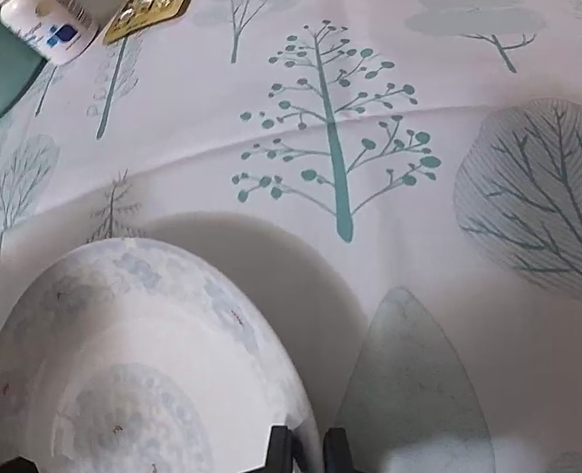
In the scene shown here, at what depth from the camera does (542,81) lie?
152 mm

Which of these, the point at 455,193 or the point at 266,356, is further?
the point at 455,193

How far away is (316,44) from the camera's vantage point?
19.8cm

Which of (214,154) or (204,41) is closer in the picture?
(214,154)

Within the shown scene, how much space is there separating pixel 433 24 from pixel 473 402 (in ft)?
0.580

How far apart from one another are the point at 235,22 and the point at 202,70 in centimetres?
4.2

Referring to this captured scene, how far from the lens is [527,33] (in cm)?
16.4

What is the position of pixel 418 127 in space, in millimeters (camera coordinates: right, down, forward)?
(51, -47, 161)

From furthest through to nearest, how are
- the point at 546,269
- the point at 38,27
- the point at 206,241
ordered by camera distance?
the point at 38,27
the point at 206,241
the point at 546,269

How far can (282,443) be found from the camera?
0.320ft

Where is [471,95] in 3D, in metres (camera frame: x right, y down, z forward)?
(0.075, -0.065, 0.159)

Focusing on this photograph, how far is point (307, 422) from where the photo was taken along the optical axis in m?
0.103

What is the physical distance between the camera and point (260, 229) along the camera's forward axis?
16.5cm

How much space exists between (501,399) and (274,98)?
0.160m

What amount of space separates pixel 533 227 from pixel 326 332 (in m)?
0.086

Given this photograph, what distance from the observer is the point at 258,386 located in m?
0.133

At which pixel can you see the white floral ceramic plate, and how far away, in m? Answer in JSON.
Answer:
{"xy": [142, 381], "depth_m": 0.150}

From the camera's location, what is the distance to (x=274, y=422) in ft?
0.412
